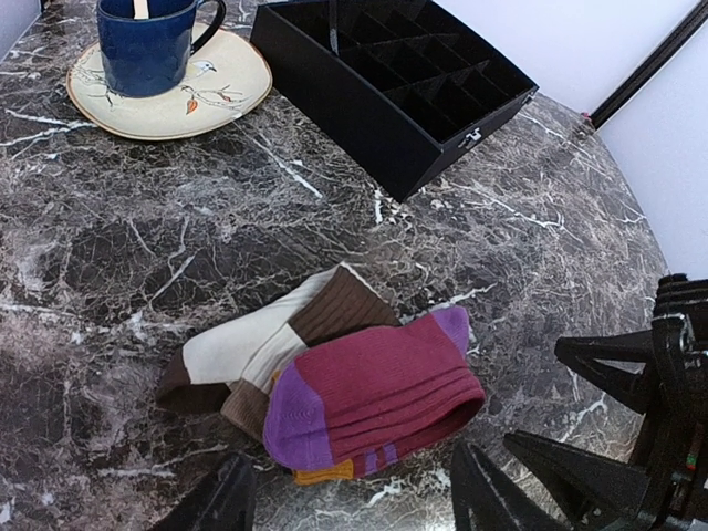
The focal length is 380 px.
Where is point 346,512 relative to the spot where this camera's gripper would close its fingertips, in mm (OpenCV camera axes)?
(-1, 106, 118)

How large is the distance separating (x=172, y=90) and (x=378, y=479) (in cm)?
36.6

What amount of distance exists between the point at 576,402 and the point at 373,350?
24.9 cm

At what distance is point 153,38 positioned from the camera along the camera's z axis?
0.237m

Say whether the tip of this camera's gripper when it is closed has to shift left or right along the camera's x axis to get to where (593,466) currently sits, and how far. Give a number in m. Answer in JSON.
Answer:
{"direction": "right", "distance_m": 0.103}

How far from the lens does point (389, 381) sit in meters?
0.230

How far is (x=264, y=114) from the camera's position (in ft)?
1.135

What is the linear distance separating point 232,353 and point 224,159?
0.560 ft

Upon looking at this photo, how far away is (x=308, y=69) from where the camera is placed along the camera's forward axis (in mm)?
330

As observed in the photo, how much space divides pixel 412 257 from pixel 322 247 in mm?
81

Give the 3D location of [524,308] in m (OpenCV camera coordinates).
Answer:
(0.181, 0.041, 0.351)

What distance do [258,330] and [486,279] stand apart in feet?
0.739

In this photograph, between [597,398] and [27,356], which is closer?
[27,356]

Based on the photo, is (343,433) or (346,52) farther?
(346,52)

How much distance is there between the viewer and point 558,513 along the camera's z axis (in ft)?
0.835

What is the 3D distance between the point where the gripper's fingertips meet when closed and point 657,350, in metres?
0.104

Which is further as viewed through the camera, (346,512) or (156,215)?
(156,215)

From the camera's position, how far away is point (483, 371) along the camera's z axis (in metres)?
0.298

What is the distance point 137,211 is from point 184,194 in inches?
1.56

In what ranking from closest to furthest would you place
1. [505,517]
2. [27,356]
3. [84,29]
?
[505,517] → [27,356] → [84,29]

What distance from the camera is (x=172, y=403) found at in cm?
20.1

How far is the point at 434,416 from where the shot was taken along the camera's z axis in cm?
22.2

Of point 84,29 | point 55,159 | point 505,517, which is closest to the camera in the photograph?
point 505,517

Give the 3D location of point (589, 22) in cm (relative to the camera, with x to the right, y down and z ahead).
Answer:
(49.6, -49.6, 54.9)

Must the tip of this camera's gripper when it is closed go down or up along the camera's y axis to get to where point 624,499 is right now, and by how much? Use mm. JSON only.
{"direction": "down", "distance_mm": 39}

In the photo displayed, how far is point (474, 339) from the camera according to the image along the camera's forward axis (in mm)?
310

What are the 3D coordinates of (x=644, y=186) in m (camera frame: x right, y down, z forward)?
(0.712, -0.191, 0.695)
